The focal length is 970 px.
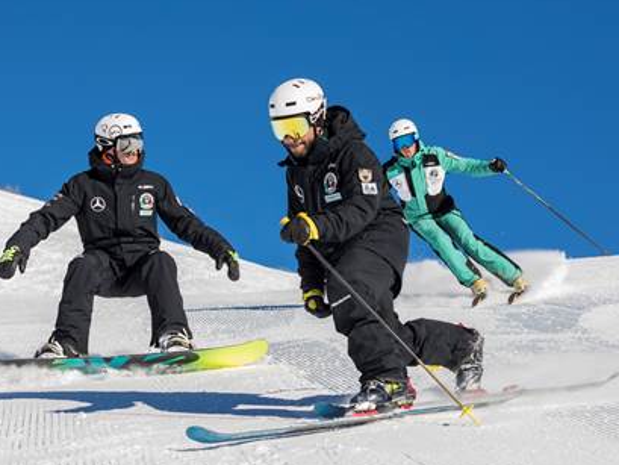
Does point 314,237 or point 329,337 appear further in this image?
point 329,337

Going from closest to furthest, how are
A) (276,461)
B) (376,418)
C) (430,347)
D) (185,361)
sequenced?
(276,461), (376,418), (430,347), (185,361)

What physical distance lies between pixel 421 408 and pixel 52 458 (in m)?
1.72

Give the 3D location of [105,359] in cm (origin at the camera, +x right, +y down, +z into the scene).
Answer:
(-130, 81, 613)

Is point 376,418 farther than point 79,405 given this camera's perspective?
No

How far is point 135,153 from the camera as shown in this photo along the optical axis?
7183mm

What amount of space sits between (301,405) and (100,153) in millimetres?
3084

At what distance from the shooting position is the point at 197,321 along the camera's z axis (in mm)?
8904

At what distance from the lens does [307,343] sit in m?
6.97

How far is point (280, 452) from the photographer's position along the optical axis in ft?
11.2

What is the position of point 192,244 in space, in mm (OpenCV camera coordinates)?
(-855, 89, 7090)

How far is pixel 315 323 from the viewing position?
8.33 m

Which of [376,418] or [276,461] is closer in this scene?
[276,461]

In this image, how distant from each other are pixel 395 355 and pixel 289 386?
1.12 m

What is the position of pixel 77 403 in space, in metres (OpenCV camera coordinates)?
(-1.20, 0.89, 4.98)

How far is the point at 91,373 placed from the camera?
6088 mm

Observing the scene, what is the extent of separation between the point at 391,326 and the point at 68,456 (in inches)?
67.7

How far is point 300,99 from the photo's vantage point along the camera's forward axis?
190 inches

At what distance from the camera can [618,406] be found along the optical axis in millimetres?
4235

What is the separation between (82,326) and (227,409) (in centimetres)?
206

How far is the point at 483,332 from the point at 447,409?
3.16 meters

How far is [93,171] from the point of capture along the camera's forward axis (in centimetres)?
720

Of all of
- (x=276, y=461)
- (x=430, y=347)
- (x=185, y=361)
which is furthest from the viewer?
(x=185, y=361)
